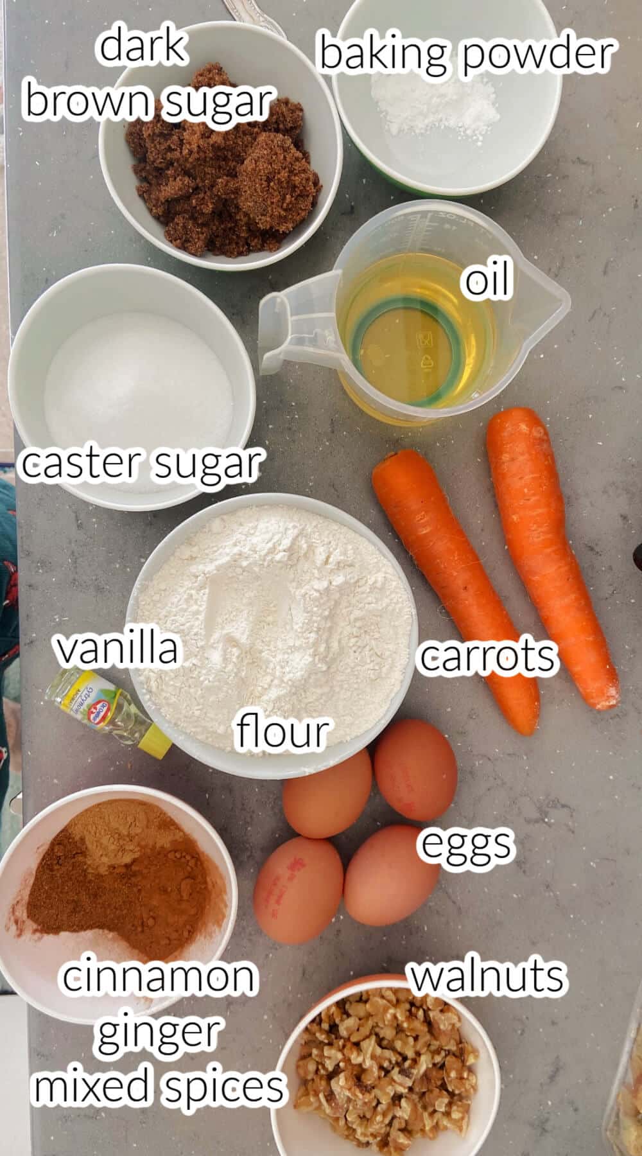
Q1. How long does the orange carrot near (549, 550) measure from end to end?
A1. 17.1 cm

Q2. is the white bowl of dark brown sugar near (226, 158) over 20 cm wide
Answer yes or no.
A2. no

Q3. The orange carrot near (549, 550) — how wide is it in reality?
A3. 3.0 cm

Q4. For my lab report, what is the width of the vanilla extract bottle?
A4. 2.6 cm

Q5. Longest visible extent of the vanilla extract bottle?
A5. 7.0 cm

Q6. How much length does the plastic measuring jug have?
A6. 14.9 cm

